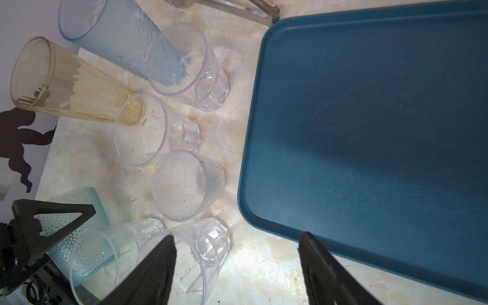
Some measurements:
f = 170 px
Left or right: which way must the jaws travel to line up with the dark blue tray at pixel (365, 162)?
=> right
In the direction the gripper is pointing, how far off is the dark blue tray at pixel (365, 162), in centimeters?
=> 10.8
